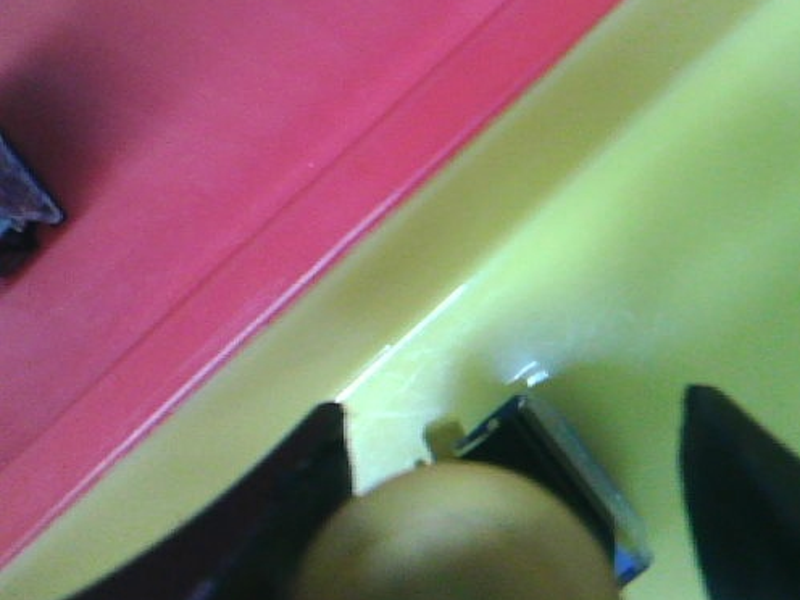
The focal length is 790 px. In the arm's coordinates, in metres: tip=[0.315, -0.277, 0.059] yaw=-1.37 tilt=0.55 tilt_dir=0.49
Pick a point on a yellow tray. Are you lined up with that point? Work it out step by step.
Yellow tray: at (760, 194)
Where the gripper would land: (529, 457)
Error right in the image ≈ 0.040 m
Error up in the image ≈ 0.046 m
Image right, in the arm's axes = (cos(yaw), sin(yaw)) = (cos(-1.37), sin(-1.37)) = (0.199, -0.980)
Image up, in the arm's axes = (-sin(yaw), cos(yaw)) = (0.980, 0.199)
Move = error right * image right + error up * image up = 0.040 * (0.199, -0.980) + 0.046 * (0.980, 0.199) = (0.053, -0.030) m
Target = tip + move = (0.315, -0.277) + (0.053, -0.030) = (0.368, -0.307) m
Length of the move = sqrt(0.053^2 + (-0.030)^2) = 0.061 m
Lined up (within 0.02 m)? 0.061 >= 0.02, so no
